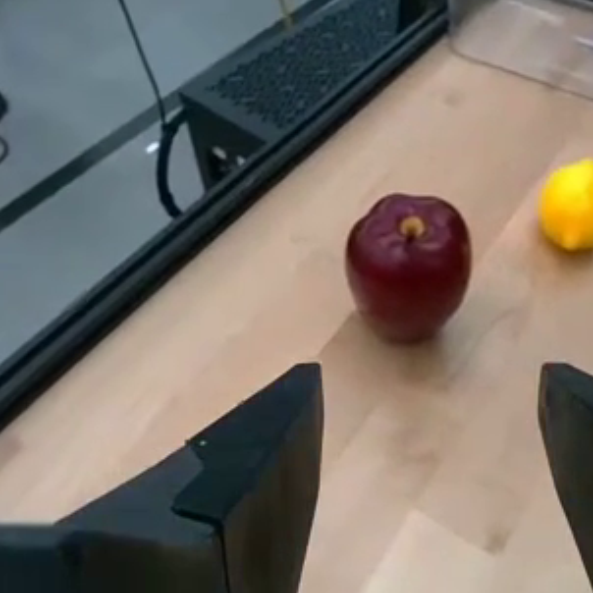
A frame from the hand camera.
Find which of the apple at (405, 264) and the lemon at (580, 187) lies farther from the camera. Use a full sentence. Of the apple at (405, 264) and the lemon at (580, 187), the camera is farther from the lemon.
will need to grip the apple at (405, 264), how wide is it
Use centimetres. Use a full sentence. For the apple at (405, 264), the width is 6.6 centimetres.
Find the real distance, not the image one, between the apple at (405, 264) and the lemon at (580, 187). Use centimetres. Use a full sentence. The straight-line distance between the apple at (405, 264) and the lemon at (580, 187) is 15.2 centimetres.
